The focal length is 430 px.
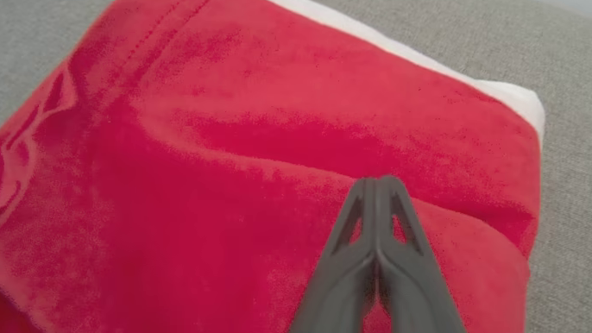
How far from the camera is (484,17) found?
232 mm

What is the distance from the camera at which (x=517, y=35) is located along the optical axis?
0.220 metres

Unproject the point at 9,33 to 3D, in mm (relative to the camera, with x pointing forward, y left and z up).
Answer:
(235, 134, 64)

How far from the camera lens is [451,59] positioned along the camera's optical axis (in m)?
0.209

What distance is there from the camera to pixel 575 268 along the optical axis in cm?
14.0

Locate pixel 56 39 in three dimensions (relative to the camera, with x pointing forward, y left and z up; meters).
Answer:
(0.230, 0.111, 0.060)

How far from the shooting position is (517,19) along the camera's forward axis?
0.756 feet

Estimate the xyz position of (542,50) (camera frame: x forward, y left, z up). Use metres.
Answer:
(0.211, -0.134, 0.065)

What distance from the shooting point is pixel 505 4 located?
242mm

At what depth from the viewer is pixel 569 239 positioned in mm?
147

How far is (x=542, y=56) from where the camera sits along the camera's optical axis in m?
0.208

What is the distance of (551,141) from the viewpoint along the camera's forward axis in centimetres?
17.2
